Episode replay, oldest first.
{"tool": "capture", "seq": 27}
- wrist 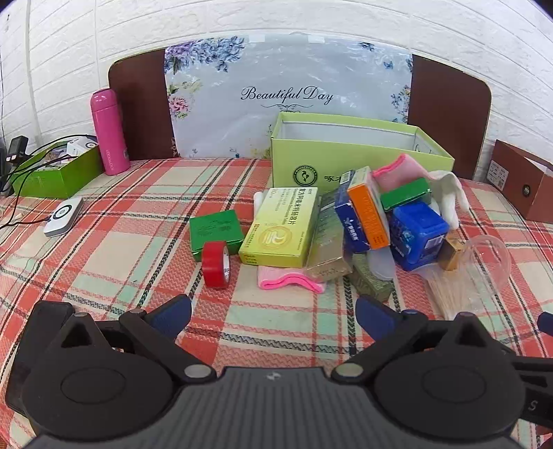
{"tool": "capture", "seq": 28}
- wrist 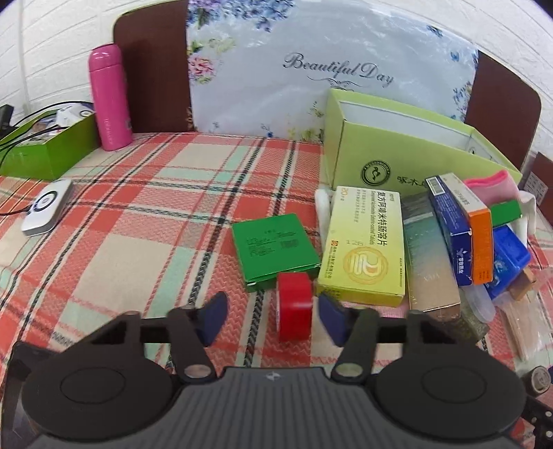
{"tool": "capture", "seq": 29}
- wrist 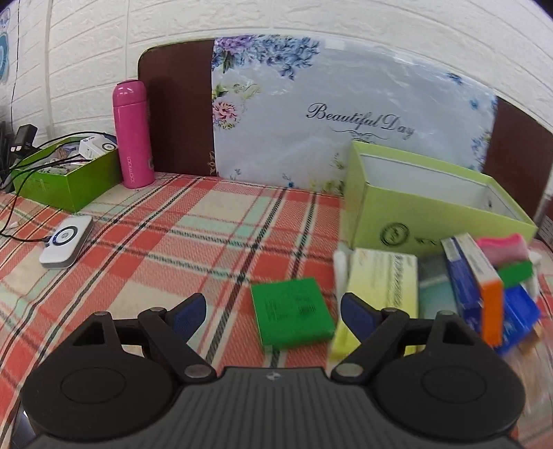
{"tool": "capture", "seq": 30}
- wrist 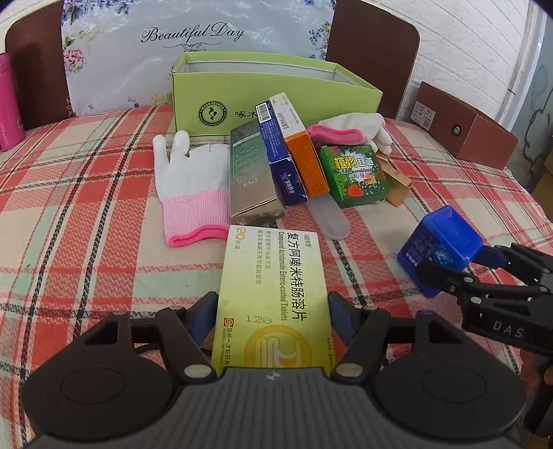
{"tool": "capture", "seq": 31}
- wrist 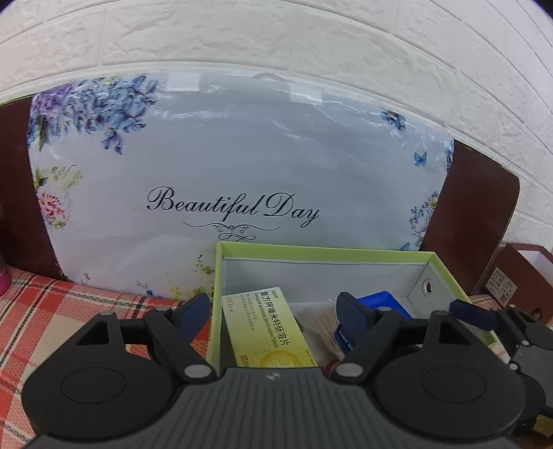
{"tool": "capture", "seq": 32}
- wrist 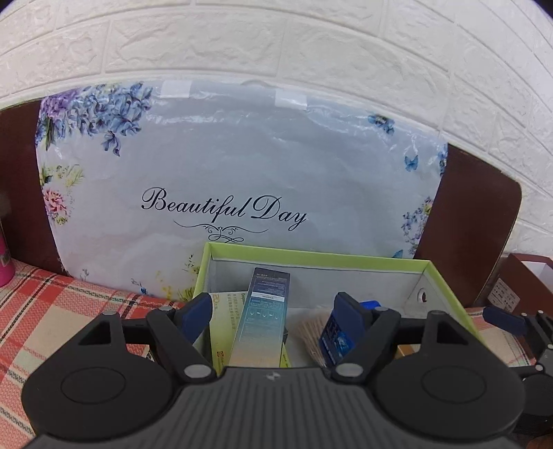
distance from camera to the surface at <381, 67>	20.8cm
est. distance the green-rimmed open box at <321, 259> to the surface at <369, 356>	20.8cm
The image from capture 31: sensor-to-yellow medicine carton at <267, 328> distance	22.7cm
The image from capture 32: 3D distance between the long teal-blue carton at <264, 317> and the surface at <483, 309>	41.8cm
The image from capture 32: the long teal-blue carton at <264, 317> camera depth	21.5cm
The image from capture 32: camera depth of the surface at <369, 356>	6.4cm
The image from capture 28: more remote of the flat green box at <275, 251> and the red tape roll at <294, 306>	The flat green box
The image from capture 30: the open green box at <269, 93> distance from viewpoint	27.5cm
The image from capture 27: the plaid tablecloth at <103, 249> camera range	28.5cm
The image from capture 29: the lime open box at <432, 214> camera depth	23.9cm
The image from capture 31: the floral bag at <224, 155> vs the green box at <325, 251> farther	The green box
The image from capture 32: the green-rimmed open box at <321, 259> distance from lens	27.1cm
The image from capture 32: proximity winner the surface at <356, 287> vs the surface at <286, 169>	The surface at <286, 169>
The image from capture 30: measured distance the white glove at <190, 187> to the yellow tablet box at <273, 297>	13.9cm
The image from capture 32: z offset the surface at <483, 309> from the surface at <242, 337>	14.2cm
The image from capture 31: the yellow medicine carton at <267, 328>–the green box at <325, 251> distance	10.1cm
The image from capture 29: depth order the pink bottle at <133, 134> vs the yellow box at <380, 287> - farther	The pink bottle
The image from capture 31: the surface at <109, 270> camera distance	27.2cm
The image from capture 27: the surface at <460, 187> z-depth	25.7cm
